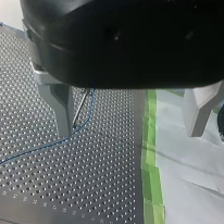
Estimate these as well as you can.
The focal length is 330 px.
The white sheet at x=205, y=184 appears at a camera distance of 89.6 cm.
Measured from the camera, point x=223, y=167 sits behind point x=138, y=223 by 29.7 cm.
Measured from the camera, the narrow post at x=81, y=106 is 81.6 cm away.
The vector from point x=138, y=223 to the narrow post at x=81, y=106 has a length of 30.8 cm.
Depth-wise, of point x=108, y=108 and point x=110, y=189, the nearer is point x=110, y=189.
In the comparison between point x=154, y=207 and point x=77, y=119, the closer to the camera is point x=154, y=207.
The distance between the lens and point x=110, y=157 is 82.1 cm.
